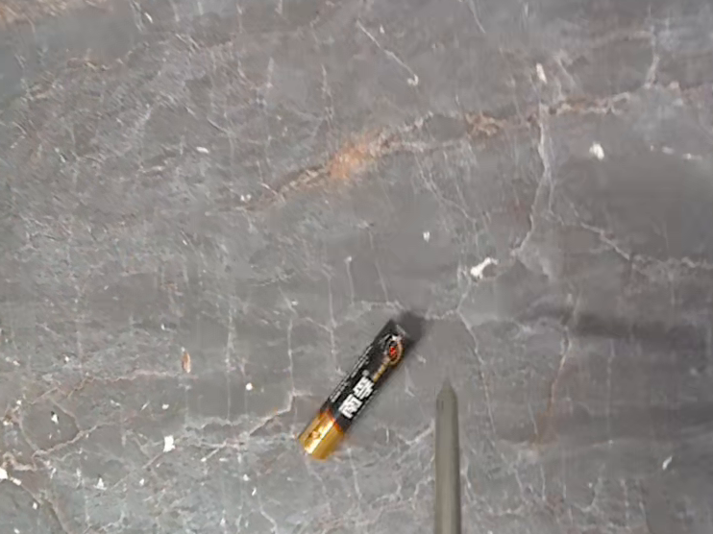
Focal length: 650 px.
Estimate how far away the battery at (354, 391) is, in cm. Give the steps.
True size ~ 4.6 cm
Edges: (308, 454), (403, 326)
Apparent size = sqrt((403 - 308)**2 + (454 - 326)**2) = 159 px
Depth = focal length * true size / apparent size = 650 * 4.6 / 159 = 18.8 cm
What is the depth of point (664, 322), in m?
0.18
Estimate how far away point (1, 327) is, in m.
0.23
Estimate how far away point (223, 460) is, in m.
0.20
